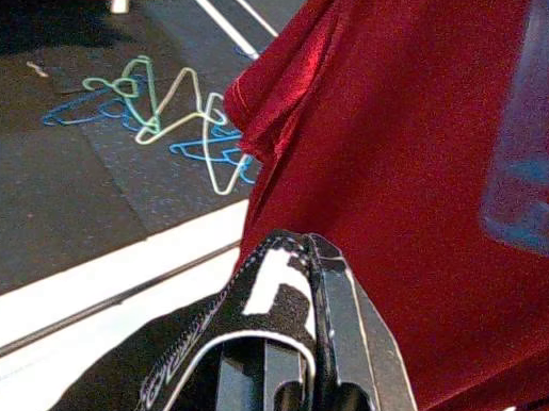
<question>Not the pixel distance, the real one: how far is point (x=183, y=228) from point (x=46, y=63) (inches)?</question>
<answer>21.6</answer>
<question>Not the pixel distance, the real one: how far is point (x=281, y=237) from point (x=78, y=259) (inches)?</question>
<answer>31.4</answer>
<question>Not the pixel distance, the real one: how far is point (x=94, y=110) from point (x=142, y=107) (inches)?</question>
<answer>4.6</answer>
